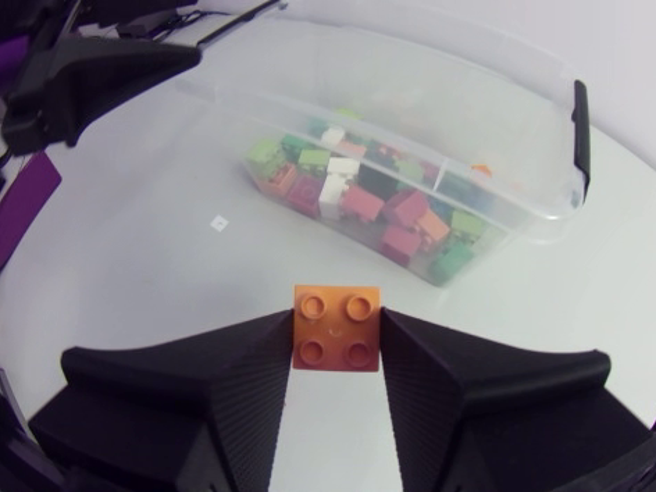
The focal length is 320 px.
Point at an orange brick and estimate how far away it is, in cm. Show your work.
Location: (337, 330)
Opposite edges: (335, 370), (337, 286)
Apparent size = √((337 - 335)² + (370 - 286)²) = 84 px
True size ≈ 2.8 cm
Distance = focal length × true size / apparent size = 320 × 2.8 / 84 = 10.7 cm
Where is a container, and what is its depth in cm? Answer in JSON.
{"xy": [541, 209], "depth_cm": 11.6}
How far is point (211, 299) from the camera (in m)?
0.29
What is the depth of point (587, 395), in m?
0.04
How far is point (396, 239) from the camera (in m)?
0.25
